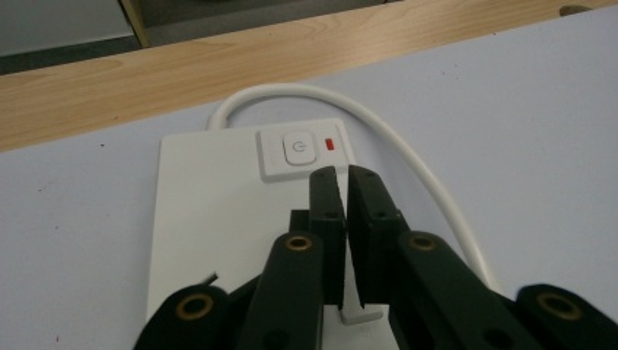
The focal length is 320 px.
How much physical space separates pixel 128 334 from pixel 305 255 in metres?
0.10

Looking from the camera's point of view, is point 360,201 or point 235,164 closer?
point 360,201

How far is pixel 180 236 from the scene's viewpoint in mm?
117

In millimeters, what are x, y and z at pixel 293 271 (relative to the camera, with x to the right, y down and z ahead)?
(-3, 19, 62)

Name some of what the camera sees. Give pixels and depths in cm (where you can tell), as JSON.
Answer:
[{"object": "white cord", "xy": [385, 130]}, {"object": "small red light", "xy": [330, 145], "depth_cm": 14.3}, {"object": "white power button", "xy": [295, 149], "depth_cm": 14.0}]

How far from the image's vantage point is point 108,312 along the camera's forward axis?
124 mm

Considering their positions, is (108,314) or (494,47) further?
(494,47)

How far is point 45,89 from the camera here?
0.716 feet

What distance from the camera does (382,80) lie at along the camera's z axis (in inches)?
8.27

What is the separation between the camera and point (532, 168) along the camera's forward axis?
17.6 centimetres

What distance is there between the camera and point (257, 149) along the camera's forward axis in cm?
14.2

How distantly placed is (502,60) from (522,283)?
0.543 ft

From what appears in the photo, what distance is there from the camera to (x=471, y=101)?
0.665 ft

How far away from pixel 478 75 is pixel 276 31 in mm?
164

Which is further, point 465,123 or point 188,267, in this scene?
point 465,123

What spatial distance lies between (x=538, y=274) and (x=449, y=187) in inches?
2.15

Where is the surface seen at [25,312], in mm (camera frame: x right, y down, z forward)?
(-111, 54, 123)

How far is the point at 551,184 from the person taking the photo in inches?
6.71
